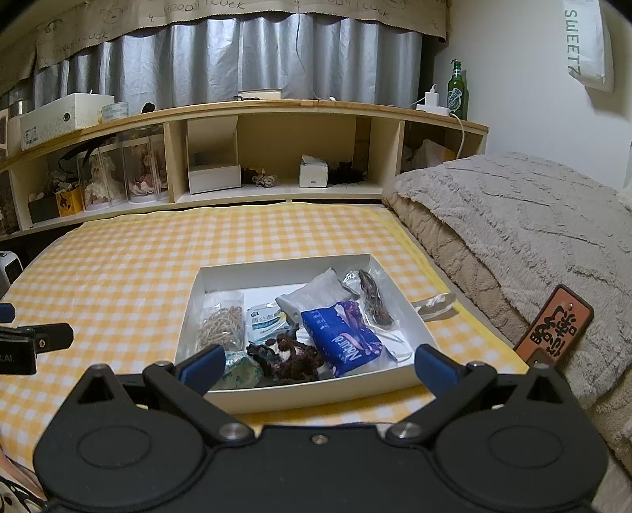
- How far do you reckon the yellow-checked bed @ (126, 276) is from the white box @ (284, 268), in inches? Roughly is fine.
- Straight line: 13 in.
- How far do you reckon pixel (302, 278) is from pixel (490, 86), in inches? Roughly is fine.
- Straight line: 38 in.
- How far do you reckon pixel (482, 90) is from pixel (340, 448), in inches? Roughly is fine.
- Straight line: 47 in.
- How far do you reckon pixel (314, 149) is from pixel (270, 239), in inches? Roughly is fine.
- Straight line: 21 in.
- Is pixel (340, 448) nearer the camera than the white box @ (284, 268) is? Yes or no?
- Yes.
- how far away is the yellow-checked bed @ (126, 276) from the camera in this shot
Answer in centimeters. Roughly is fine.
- Somewhere near 51 cm.
